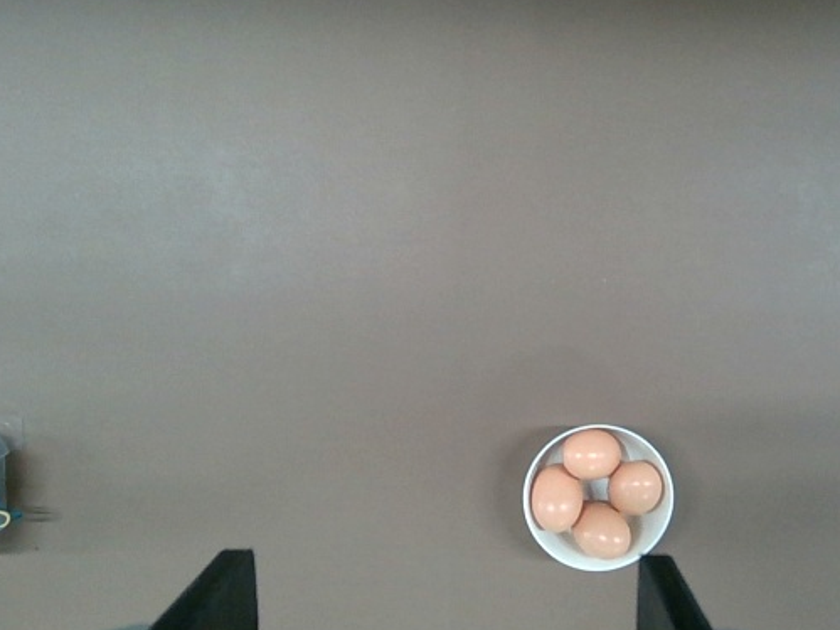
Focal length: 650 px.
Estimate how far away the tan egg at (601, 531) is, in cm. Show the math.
Real size: about 4.4 cm
Edges: (577, 519), (628, 545)
Size in pixels = sqrt((628 - 577)^2 + (545 - 519)^2) = 57 px
Distance from the camera = focal length * real size / size in pixels = 650 * 4.4 / 57 = 50.2 cm
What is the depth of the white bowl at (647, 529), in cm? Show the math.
Real size: about 12.1 cm
Edges: (522, 497), (674, 497)
Size in pixels = 674 - 522 = 152 px
Distance from the camera = focal length * real size / size in pixels = 650 * 12.1 / 152 = 51.7 cm
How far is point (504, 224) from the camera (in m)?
0.543
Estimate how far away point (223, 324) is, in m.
0.554
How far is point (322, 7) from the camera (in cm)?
53.2
